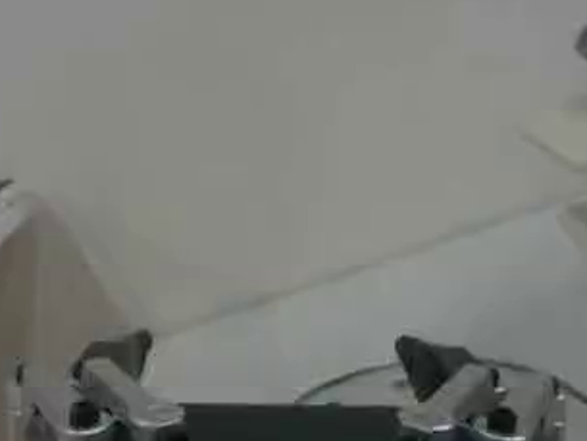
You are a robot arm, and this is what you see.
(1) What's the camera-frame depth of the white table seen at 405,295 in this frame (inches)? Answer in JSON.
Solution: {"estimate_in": 24.7}
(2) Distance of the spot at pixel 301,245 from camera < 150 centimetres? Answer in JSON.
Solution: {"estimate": true}
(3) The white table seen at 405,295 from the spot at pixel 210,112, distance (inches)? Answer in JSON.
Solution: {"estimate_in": 10.6}
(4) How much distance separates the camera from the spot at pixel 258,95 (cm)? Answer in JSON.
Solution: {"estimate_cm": 64.8}
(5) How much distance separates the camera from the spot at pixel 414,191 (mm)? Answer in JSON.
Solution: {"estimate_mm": 685}
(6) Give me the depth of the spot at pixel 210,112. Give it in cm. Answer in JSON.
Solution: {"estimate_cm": 65.4}
